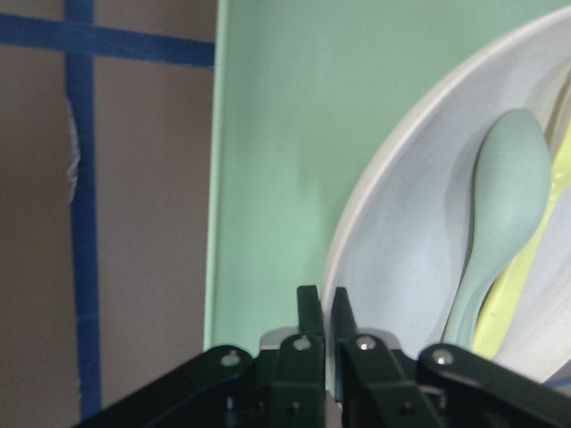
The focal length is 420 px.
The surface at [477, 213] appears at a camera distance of 17.8 centimeters.
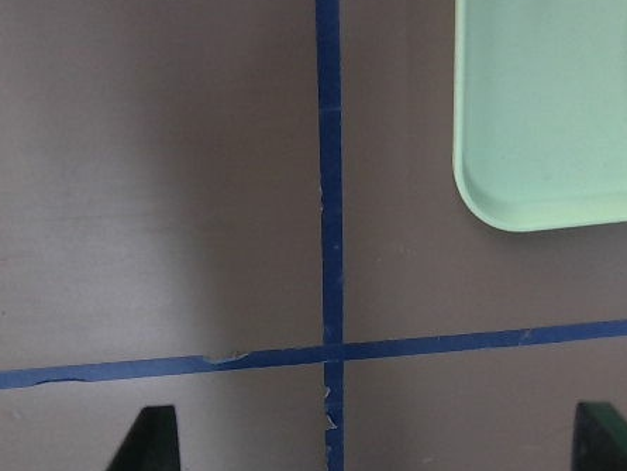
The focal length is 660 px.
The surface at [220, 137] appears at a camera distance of 28.1 centimeters.
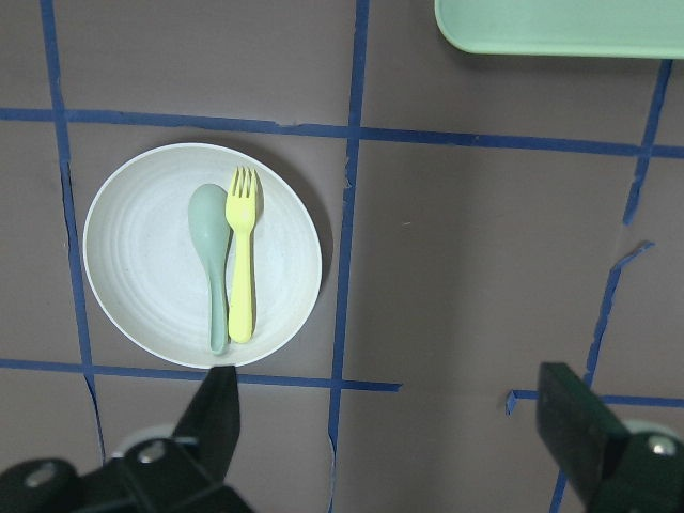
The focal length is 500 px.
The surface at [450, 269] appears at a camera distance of 43.8 centimeters.
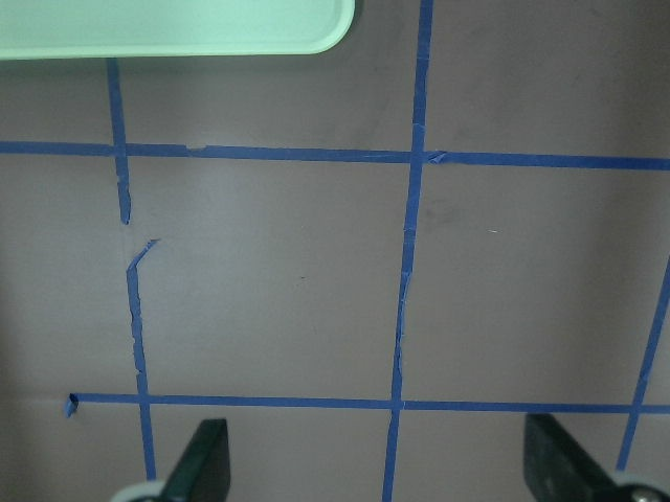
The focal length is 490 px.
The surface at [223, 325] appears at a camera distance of 44.3 centimeters.
